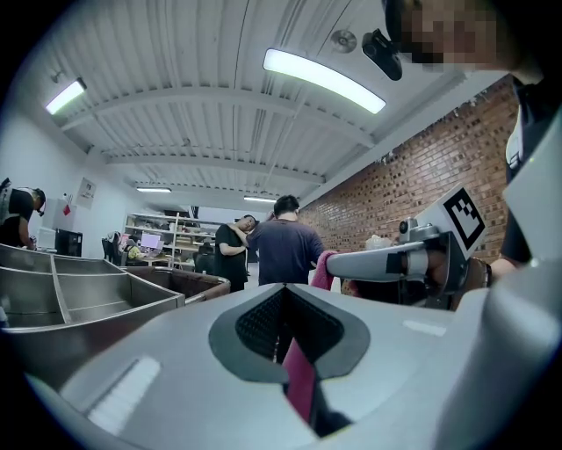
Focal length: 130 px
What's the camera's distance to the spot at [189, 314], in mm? Maybe 55 millimetres.
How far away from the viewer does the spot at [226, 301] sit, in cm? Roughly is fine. Around 7 centimetres.
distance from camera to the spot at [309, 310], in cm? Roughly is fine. Roughly 7 centimetres from the viewpoint.
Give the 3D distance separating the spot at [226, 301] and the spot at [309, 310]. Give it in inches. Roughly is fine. Looks like 2 inches.
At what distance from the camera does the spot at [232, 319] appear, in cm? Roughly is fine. 6 centimetres.
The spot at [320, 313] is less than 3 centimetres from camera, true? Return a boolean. false
